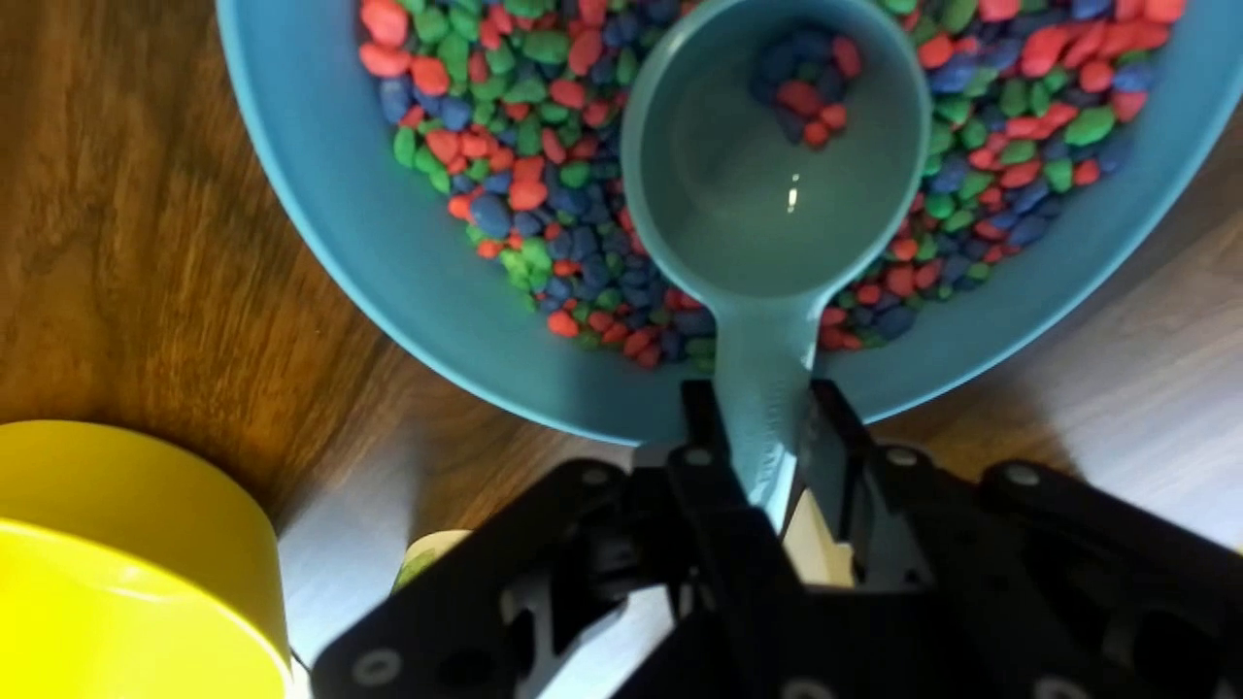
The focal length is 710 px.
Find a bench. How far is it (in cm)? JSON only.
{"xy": [1156, 418], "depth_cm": 27.6}
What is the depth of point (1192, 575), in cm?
9.6
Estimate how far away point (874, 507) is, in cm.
11.8
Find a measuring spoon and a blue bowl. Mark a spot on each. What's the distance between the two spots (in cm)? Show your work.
Measuring spoon: pixel (766, 244), depth: about 16.2 cm
Blue bowl: pixel (331, 155), depth: about 14.2 cm
Offset across the image: about 9.2 cm
Depth offset = 16.2 - 14.2 = 2.0 cm
Straight-line distance = sqrt(offset across the image^2 + depth offset^2) = sqrt(9.2^2 + 2.0^2) = 9.4 cm
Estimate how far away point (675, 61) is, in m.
0.14
